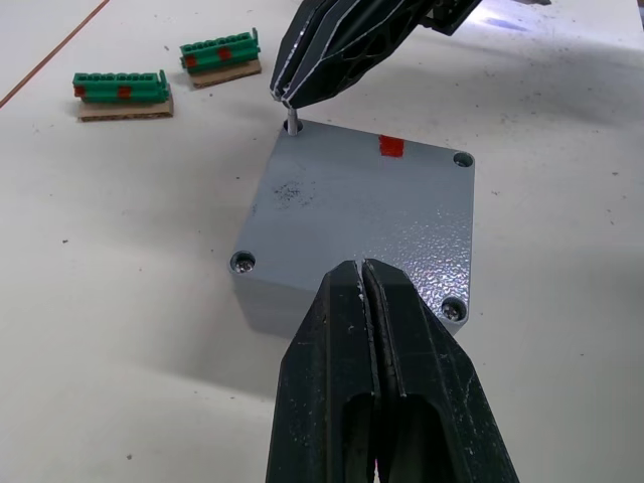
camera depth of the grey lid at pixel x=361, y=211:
135 mm.
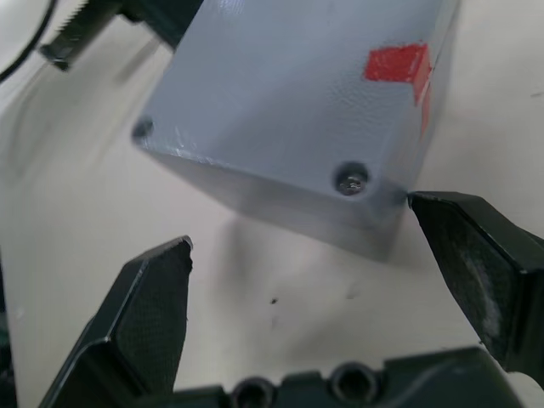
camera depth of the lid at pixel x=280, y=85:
84 mm.
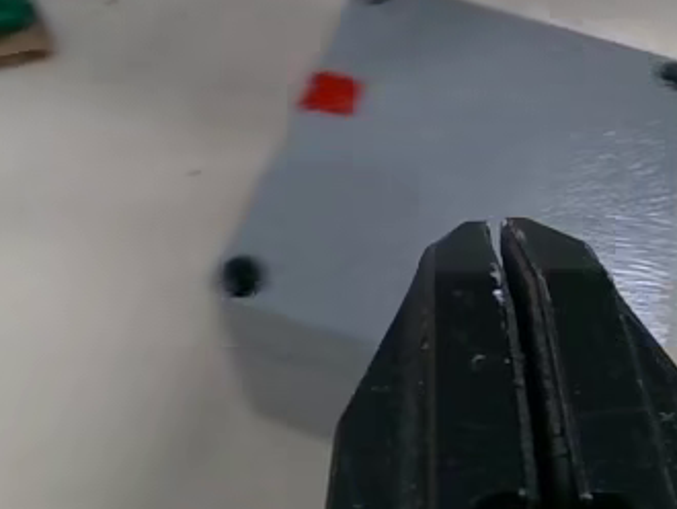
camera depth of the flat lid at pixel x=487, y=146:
139 mm.
